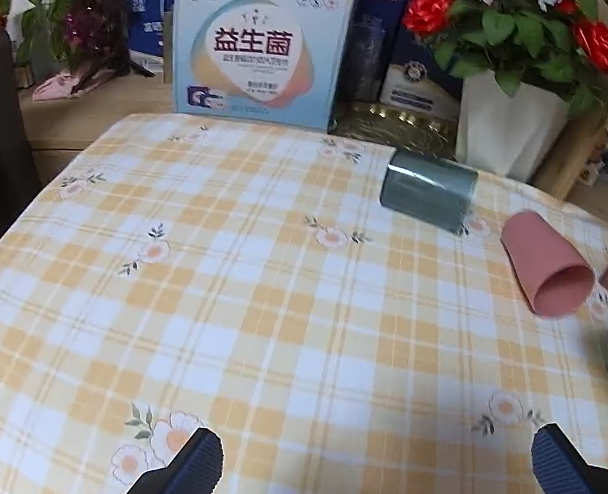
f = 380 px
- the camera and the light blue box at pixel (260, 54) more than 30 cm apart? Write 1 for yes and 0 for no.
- 1
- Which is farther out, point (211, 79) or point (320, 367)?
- Point (211, 79)
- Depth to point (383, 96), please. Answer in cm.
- 68.5 cm
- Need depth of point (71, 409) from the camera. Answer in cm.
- 21.1 cm
